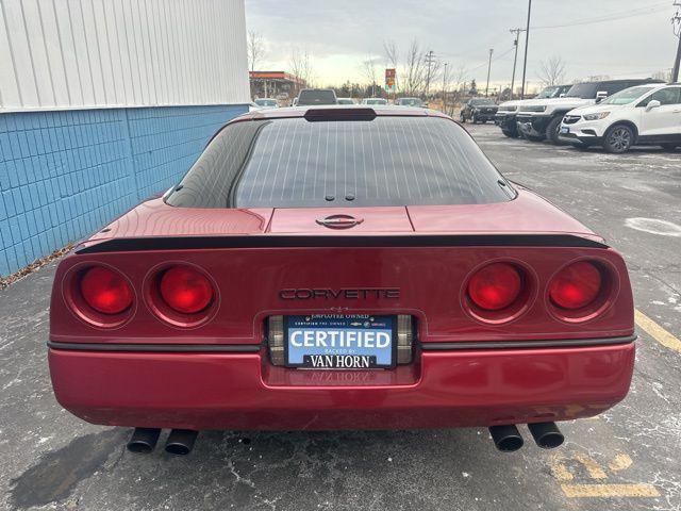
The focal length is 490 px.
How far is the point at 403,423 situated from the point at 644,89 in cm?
1663

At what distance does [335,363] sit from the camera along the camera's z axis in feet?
5.80

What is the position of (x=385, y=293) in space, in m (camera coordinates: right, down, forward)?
(0.16, 0.13, 1.69)

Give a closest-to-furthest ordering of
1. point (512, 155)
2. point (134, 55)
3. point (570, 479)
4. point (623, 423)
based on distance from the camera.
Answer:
point (570, 479) < point (623, 423) < point (134, 55) < point (512, 155)

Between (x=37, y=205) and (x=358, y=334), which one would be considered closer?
(x=358, y=334)

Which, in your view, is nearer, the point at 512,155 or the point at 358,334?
the point at 358,334

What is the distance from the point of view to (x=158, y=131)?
8.50m

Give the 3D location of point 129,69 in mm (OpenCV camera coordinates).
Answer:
(-3188, -2803, 7387)

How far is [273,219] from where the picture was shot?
1844 mm

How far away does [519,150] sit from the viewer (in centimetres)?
1703

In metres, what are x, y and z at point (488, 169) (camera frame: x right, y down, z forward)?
(0.73, -0.42, 2.40)

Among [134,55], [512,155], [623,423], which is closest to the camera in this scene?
[623,423]

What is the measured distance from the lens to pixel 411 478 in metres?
2.19

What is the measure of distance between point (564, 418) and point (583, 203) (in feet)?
23.8

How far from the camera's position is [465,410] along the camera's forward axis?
5.83ft

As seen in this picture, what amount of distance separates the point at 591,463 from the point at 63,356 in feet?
7.66

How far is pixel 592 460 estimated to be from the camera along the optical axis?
233 centimetres

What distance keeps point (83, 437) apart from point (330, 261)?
70.2 inches

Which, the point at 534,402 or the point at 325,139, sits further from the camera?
the point at 325,139

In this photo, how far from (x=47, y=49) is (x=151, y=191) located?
310cm

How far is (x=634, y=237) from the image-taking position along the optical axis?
616 cm

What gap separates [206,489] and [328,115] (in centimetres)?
196

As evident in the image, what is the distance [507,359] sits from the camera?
1729 millimetres
